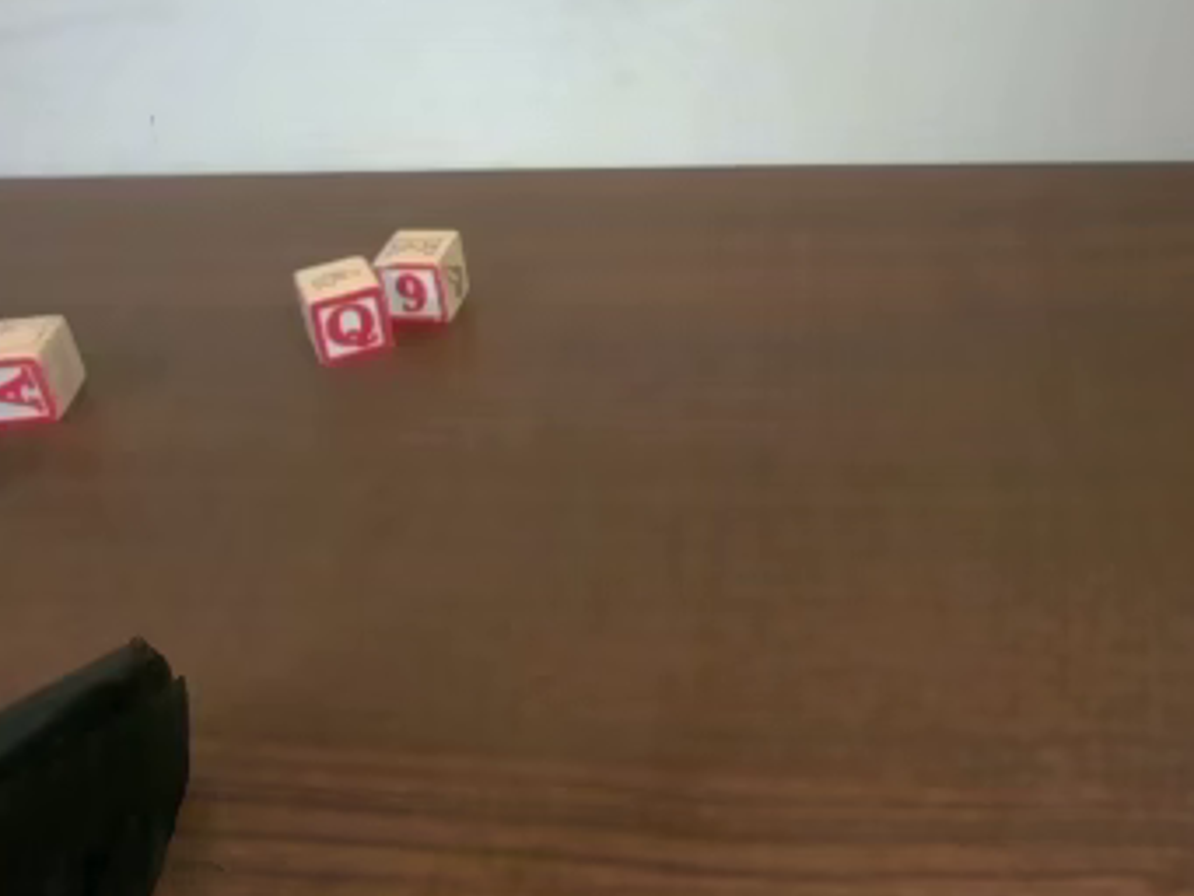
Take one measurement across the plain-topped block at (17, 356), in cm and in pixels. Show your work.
Physical span ≈ 4.0 cm
Opposite edges: (14, 318), (24, 423)
Span in the image = sqrt((24 - 14)^2 + (423 - 318)^2) = 105 px
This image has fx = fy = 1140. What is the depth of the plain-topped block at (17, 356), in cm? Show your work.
Distance = focal length * physical span / span in the image = 1140 * 4.0 / 105 = 43.4 cm
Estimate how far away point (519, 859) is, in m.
0.269
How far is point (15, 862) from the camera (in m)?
0.074
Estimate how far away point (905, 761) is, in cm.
29.0
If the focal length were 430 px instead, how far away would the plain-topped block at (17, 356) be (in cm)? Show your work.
Distance = focal length * physical span / span in the image = 430 * 4.0 / 105 = 16.4 cm
